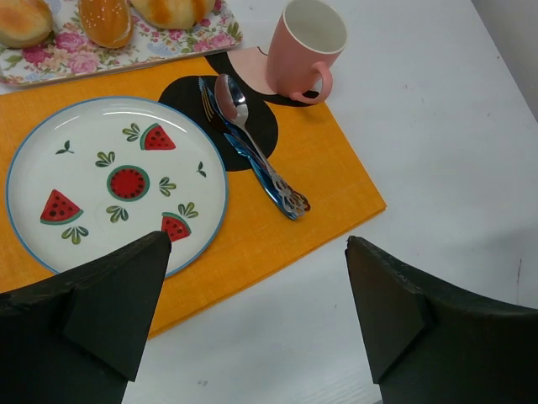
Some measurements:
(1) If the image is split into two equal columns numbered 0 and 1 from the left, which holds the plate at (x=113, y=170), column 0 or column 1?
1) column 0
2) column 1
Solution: 1)
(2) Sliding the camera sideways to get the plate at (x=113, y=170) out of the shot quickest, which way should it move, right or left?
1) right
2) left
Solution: 1)
